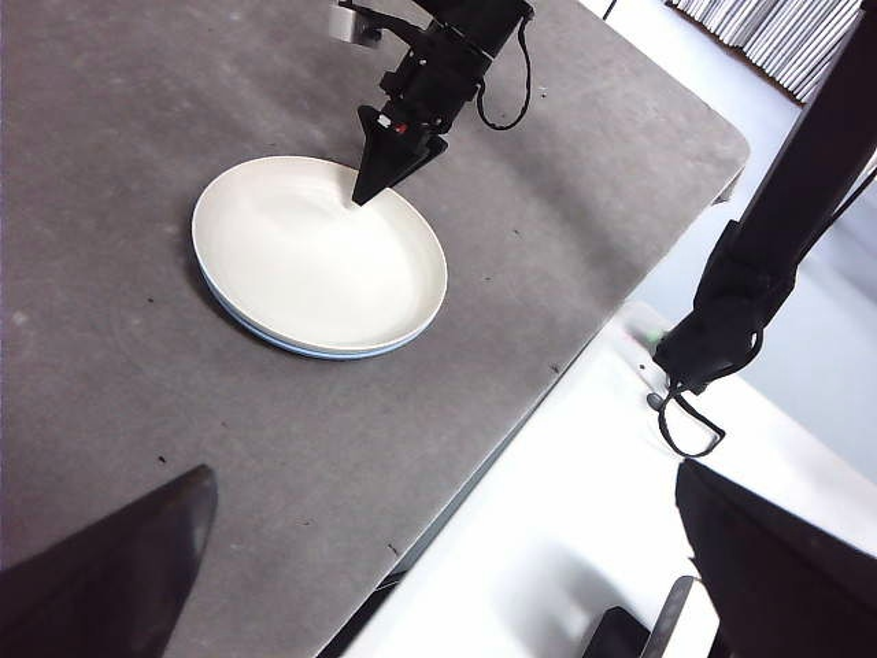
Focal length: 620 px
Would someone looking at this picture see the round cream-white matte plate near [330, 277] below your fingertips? No
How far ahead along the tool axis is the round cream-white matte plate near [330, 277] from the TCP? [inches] Around 15.6 inches
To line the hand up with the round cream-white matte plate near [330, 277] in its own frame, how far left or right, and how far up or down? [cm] Left: 9.9 centimeters; down: 6.9 centimeters
